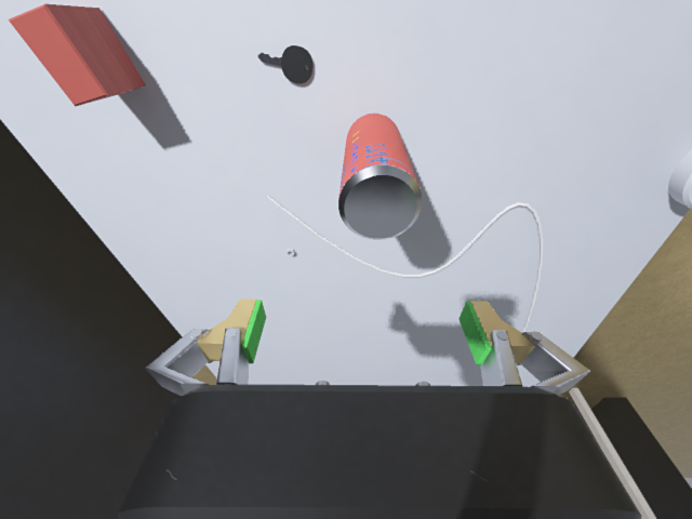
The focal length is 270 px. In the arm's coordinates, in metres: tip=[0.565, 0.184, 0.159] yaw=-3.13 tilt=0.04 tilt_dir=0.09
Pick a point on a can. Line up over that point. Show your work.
Can: pixel (377, 181)
Spot straight below the gripper: (362, 166)
Error right in the picture: about 0.008 m
Error up in the picture: about 0.044 m (measured in the arm's xy plane; from this camera angle, the point appears below the landing spot)
Picture right, in the arm's axes = (cos(yaw), sin(yaw)) = (cos(-3.13), sin(-3.13)) = (-1.000, -0.012)
Picture up, in the arm's axes = (-sin(yaw), cos(yaw)) = (0.012, -1.000)
Move = error right * picture right + error up * picture up = 0.008 * (-1.000, -0.012) + 0.044 * (0.012, -1.000) = (-0.007, -0.044) m
Goal = tip + move = (0.565, 0.184) + (-0.007, -0.044) = (0.558, 0.140) m
Length of the move = sqrt((-0.007)^2 + (-0.044)^2) = 0.045 m
Lined up already (within 0.02 m)? 0.045 >= 0.02, so no
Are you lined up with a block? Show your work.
Block: pixel (78, 51)
Spot straight below the gripper: (362, 166)
Error right in the picture: about -0.206 m
Error up in the picture: about 0.096 m
Picture right, in the arm's axes = (cos(yaw), sin(yaw)) = (cos(-3.13), sin(-3.13)) = (-1.000, -0.012)
Picture up, in the arm's axes = (-sin(yaw), cos(yaw)) = (0.012, -1.000)
Move = error right * picture right + error up * picture up = -0.206 * (-1.000, -0.012) + 0.096 * (0.012, -1.000) = (0.207, -0.094) m
Goal = tip + move = (0.565, 0.184) + (0.207, -0.094) = (0.772, 0.090) m
Length of the move = sqrt(0.207^2 + (-0.094)^2) = 0.227 m
Lined up (within 0.02 m)? 0.227 >= 0.02, so no
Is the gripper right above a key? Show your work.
Key: pixel (292, 63)
Spot straight below the gripper: (362, 166)
Error right in the picture: about -0.063 m
Error up in the picture: about 0.089 m
Picture right, in the arm's axes = (cos(yaw), sin(yaw)) = (cos(-3.13), sin(-3.13)) = (-1.000, -0.012)
Picture up, in the arm's axes = (-sin(yaw), cos(yaw)) = (0.012, -1.000)
Move = error right * picture right + error up * picture up = -0.063 * (-1.000, -0.012) + 0.089 * (0.012, -1.000) = (0.064, -0.088) m
Goal = tip + move = (0.565, 0.184) + (0.064, -0.088) = (0.629, 0.096) m
Length of the move = sqrt(0.064^2 + (-0.088)^2) = 0.109 m
Lined up (within 0.02 m)? 0.109 >= 0.02, so no
